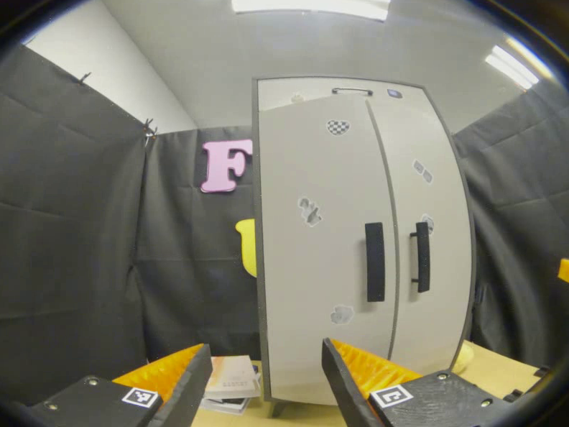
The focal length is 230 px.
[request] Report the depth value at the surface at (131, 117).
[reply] 104.8 cm
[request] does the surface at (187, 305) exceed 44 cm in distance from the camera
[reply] Yes
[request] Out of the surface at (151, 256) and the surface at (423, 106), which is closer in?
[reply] The surface at (423, 106)
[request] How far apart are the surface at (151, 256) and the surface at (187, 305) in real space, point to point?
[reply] 33.9 cm
